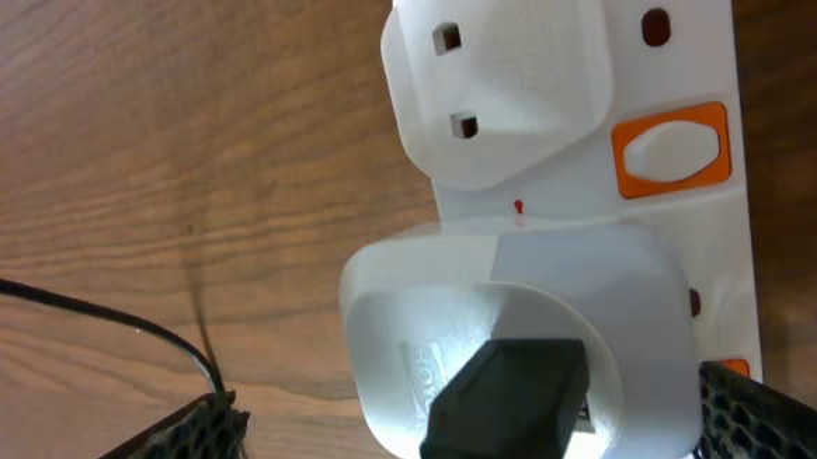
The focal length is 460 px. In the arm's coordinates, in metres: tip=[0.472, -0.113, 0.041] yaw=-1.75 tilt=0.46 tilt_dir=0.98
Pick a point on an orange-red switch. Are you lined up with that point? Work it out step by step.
Orange-red switch: at (673, 149)
Spot straight below the gripper: (442, 417)
Error right in the image ≈ 0.037 m
Error up in the image ≈ 0.055 m
Image right, in the arm's axes = (cos(yaw), sin(yaw)) = (cos(-1.75), sin(-1.75)) = (-0.178, -0.984)
Image up, in the arm's axes = (-sin(yaw), cos(yaw)) = (0.984, -0.178)
Move = error right × image right + error up × image up = 0.037 × (-0.178, -0.984) + 0.055 × (0.984, -0.178) = (0.048, -0.046) m
Goal = tip + move = (0.472, -0.113) + (0.048, -0.046) = (0.520, -0.159) m
Length of the move = √(0.048² + (-0.046)²) = 0.066 m
Lined up (within 0.02 m)? 0.066 ≥ 0.02, so no
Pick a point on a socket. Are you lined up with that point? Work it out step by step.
Socket: at (562, 84)
Spot straight below the gripper: (442, 417)
Error right in the image ≈ 0.016 m
Error up in the image ≈ 0.067 m
Image right, in the arm's axes = (cos(yaw), sin(yaw)) = (cos(-1.75), sin(-1.75)) = (-0.178, -0.984)
Image up, in the arm's axes = (-sin(yaw), cos(yaw)) = (0.984, -0.178)
Move = error right × image right + error up × image up = 0.016 × (-0.178, -0.984) + 0.067 × (0.984, -0.178) = (0.063, -0.028) m
Goal = tip + move = (0.472, -0.113) + (0.063, -0.028) = (0.535, -0.141) m
Length of the move = √(0.063² + (-0.028)²) = 0.069 m
Lined up (within 0.02 m)? 0.069 ≥ 0.02, so no
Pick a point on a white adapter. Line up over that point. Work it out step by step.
White adapter: at (462, 316)
Spot straight below the gripper: (442, 417)
Error right in the image ≈ 0.007 m
Error up in the image ≈ 0.028 m
Image right, in the arm's axes = (cos(yaw), sin(yaw)) = (cos(-1.75), sin(-1.75)) = (-0.178, -0.984)
Image up, in the arm's axes = (-sin(yaw), cos(yaw)) = (0.984, -0.178)
Move = error right × image right + error up × image up = 0.007 × (-0.178, -0.984) + 0.028 × (0.984, -0.178) = (0.026, -0.012) m
Goal = tip + move = (0.472, -0.113) + (0.026, -0.012) = (0.498, -0.125) m
Length of the move = √(0.026² + (-0.012)²) = 0.029 m
Lined up before moving (within 0.02 m)? 0.029 ≥ 0.02, so no
